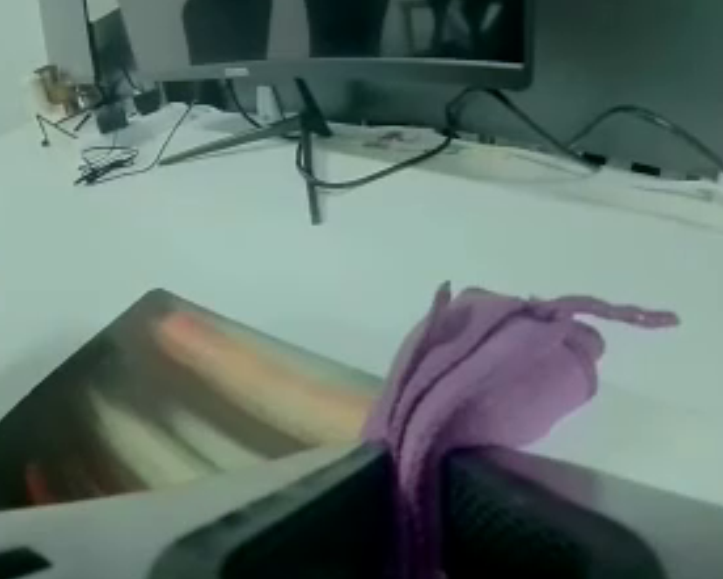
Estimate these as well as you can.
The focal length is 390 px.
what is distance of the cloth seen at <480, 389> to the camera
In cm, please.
10.0
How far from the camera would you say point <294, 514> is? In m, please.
0.074
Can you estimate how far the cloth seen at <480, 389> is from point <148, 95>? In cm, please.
82.5
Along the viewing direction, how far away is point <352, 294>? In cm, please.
24.5
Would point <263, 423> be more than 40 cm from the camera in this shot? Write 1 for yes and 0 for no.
0
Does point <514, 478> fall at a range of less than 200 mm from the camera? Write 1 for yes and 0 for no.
1
